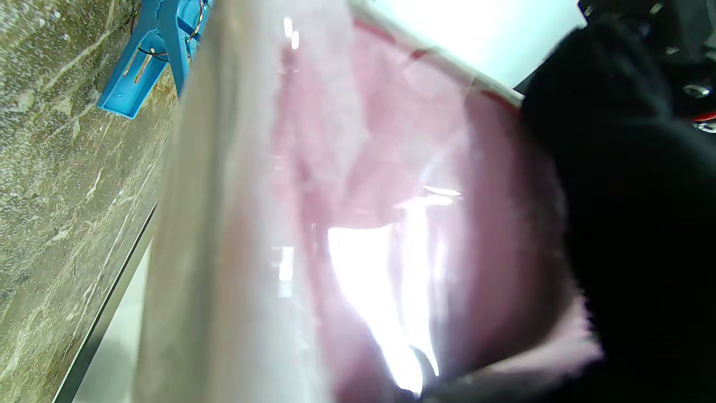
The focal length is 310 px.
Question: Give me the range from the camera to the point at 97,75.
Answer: 22.5 cm

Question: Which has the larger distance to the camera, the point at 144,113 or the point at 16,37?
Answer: the point at 144,113

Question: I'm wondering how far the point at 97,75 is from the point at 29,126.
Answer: 6.6 cm

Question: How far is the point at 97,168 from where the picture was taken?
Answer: 27.2 cm

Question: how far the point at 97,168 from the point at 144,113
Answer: 8.5 cm

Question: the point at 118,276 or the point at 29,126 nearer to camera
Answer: the point at 29,126

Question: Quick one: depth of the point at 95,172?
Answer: 27.2 cm

